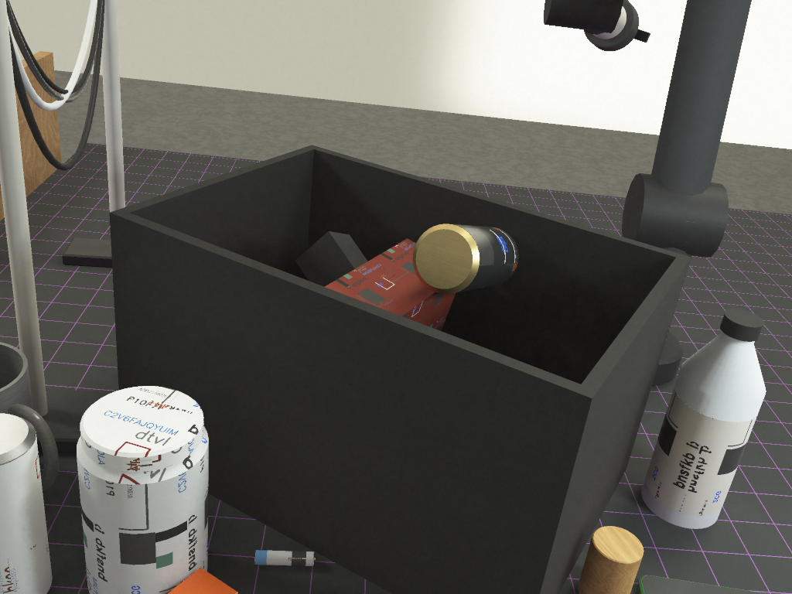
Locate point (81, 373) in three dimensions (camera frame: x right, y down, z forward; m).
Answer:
(-0.310, 0.076, 0.799)

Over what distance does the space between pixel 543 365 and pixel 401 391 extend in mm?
267

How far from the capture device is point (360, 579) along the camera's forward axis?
605 millimetres

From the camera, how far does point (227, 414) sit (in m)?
0.621

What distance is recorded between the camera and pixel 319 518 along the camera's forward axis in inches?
23.96

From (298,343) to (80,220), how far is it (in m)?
0.687

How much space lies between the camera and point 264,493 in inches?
24.85

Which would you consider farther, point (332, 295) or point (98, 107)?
point (98, 107)

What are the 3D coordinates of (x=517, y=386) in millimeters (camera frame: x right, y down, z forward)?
(71, 53, 478)

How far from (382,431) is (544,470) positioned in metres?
0.114

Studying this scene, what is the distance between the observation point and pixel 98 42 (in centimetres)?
85.6

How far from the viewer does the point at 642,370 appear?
0.618 metres

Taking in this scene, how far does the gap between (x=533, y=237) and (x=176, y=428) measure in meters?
0.356

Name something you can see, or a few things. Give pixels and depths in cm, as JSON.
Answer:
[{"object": "can", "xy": [464, 257], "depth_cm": 60.2}, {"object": "block", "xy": [330, 258], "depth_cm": 69.7}]

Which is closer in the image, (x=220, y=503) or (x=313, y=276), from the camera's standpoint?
(x=220, y=503)

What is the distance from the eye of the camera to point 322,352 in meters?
0.548

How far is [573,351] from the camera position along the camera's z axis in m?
0.735
